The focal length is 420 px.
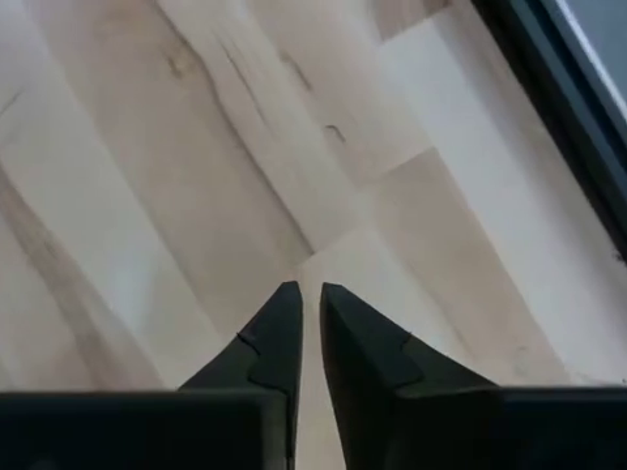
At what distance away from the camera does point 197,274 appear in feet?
0.616

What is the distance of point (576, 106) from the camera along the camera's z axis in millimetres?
197

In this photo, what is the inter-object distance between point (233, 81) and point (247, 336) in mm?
149

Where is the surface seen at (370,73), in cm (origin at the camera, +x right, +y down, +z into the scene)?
(2.6, -7.6, 20.1)

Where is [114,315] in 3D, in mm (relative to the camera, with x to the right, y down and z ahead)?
(-89, 36, 182)

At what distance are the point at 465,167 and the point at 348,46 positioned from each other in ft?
0.261

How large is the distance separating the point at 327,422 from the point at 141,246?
116mm

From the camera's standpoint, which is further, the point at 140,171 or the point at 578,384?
the point at 578,384

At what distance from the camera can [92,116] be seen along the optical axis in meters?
0.183

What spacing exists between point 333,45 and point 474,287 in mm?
131

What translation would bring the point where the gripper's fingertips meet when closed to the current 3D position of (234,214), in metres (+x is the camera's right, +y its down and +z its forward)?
(-0.037, -0.027, 0.081)

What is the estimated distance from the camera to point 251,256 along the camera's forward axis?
191mm

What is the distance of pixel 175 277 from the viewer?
18.6cm

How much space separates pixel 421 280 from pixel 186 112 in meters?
0.133

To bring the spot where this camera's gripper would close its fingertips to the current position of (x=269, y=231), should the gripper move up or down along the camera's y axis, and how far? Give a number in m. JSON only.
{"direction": "up", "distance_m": 0.019}

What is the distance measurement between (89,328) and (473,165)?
192 mm

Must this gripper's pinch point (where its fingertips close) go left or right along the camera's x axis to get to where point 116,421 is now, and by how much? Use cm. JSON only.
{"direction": "left", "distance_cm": 1.7}

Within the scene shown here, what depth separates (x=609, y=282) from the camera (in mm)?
214

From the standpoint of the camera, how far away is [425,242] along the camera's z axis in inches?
7.98

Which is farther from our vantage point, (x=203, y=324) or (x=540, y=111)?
(x=540, y=111)

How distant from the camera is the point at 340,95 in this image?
0.199 meters

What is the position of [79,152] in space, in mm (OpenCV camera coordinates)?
(-105, -37, 182)

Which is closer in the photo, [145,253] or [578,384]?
[145,253]

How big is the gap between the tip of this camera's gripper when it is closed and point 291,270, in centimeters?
8.5

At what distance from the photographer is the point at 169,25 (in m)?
0.189
